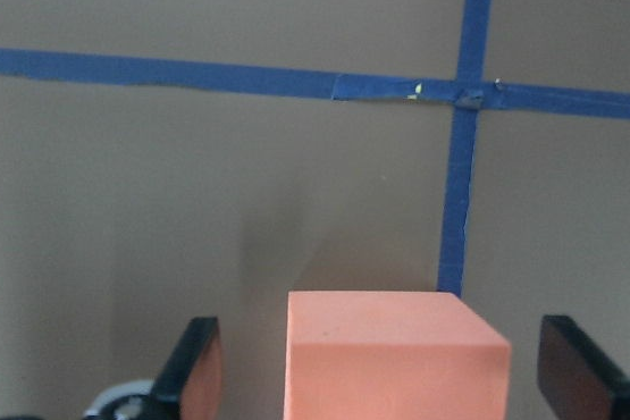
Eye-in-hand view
end-effector offset to the orange block seen at x=396, y=375: right 0 cm / down 0 cm / back 2 cm
